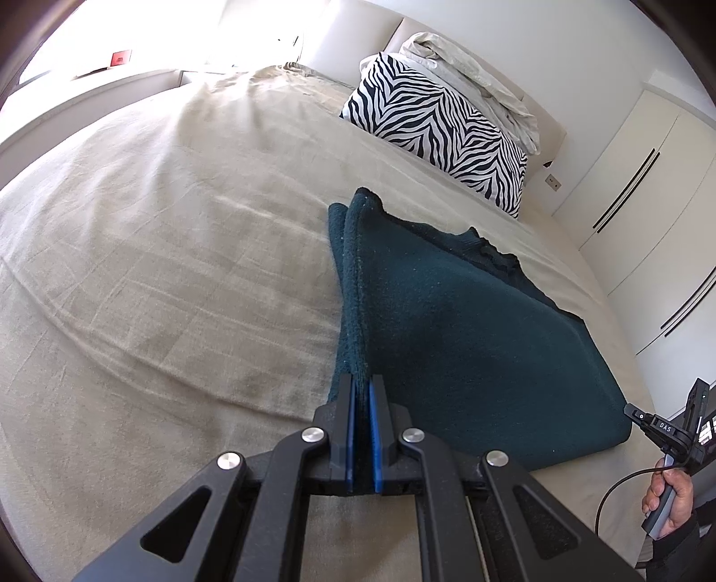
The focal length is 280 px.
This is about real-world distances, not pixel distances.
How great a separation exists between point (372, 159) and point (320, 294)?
1.078ft

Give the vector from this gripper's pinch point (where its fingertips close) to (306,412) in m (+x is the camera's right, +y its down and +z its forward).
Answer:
(-0.026, 0.019, 0.004)

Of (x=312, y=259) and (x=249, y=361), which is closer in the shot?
(x=249, y=361)

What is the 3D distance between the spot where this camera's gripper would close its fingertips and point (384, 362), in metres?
0.034

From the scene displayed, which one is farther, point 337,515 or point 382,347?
point 382,347

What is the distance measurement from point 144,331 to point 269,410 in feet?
0.257

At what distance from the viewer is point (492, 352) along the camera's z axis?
20.7 cm

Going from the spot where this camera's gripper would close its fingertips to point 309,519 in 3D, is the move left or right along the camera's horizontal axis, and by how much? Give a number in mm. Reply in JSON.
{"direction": "left", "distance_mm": 22}

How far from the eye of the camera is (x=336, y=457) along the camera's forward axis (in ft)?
0.234

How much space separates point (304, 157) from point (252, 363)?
0.931 feet

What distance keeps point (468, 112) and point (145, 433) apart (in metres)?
0.888

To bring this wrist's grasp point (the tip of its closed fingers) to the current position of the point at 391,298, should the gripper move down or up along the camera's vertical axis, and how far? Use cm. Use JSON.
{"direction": "up", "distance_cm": 4.2}

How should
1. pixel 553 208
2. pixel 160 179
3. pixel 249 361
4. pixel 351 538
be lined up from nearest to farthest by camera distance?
pixel 351 538, pixel 249 361, pixel 160 179, pixel 553 208

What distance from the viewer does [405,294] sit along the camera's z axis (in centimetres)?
20.1

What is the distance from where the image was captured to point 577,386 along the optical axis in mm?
245

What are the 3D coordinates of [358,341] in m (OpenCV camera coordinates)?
(0.000, 0.017, 0.139)

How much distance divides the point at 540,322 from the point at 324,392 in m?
0.274

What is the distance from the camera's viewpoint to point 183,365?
0.373ft

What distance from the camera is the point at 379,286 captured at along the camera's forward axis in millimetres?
194

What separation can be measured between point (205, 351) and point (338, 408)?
0.260 ft

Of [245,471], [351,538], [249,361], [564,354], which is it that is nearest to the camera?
[245,471]

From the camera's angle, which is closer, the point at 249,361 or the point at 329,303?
the point at 249,361

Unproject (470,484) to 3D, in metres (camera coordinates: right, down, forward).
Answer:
(0.032, 0.049, 0.061)

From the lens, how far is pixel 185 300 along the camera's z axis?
0.437ft

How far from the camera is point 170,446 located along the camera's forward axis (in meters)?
0.089

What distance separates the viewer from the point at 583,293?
0.553 metres

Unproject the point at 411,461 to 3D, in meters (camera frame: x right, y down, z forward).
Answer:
(0.016, 0.045, 0.071)
